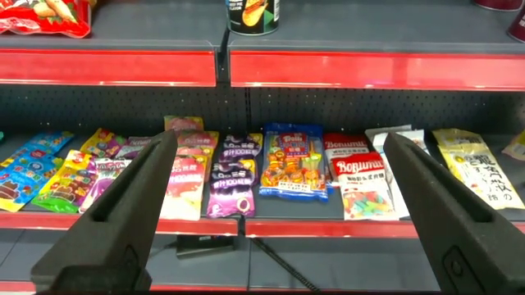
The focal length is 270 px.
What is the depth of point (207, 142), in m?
0.701
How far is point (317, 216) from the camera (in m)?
0.590
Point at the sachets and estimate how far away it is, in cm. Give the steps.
Pixel: (296, 165)
Opposite edges: (264, 159), (324, 163)
Span in pixels = √((324 - 264)² + (163 - 159)²) = 60 px
Actual span ≈ 14.8 cm
Distance from the camera = focal length × actual span / span in pixels = 270 × 14.8 / 60 = 66.6 cm
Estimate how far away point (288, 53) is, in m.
0.295
